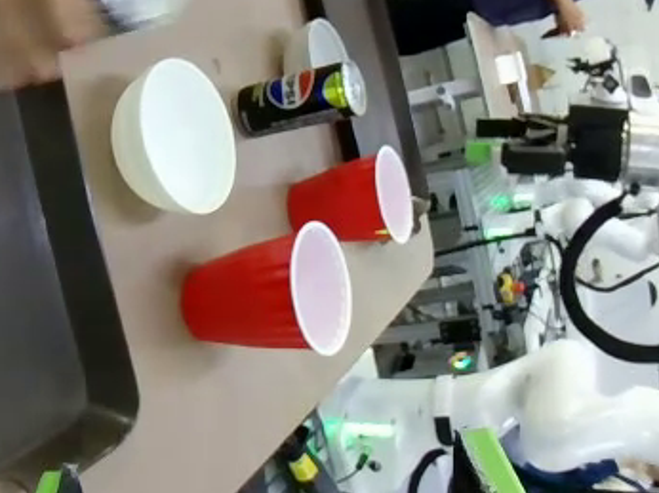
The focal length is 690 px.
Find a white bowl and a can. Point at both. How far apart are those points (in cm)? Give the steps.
White bowl: at (172, 132), depth: about 47.3 cm
Can: at (320, 94), depth: about 59.3 cm
Difference in the image plane: about 12.6 cm
Depth difference = 59.3 - 47.3 = 12.0 cm
Distance = sqrt(difference in the image plane^2 + depth difference^2) = sqrt(12.6^2 + 12.0^2) = 17.4 cm
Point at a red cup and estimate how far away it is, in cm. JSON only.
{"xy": [279, 294], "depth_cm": 45.6}
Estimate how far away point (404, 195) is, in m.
0.698
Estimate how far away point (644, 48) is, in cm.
350.7
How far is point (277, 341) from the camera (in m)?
0.477
